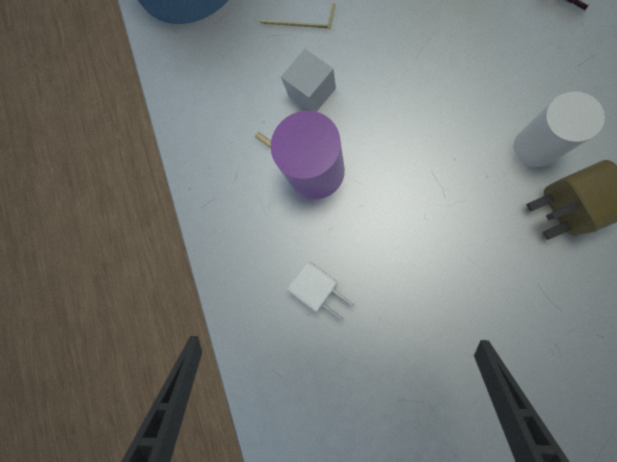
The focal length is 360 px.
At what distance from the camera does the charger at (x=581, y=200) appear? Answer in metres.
0.223 m
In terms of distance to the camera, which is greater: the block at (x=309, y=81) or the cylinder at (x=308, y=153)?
the block
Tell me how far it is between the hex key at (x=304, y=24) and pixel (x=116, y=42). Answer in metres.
1.146 m
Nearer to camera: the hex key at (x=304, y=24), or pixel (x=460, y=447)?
pixel (x=460, y=447)
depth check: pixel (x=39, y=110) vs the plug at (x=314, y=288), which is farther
pixel (x=39, y=110)
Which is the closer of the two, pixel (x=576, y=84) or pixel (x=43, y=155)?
pixel (x=576, y=84)
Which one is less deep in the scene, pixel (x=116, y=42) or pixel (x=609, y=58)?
pixel (x=609, y=58)
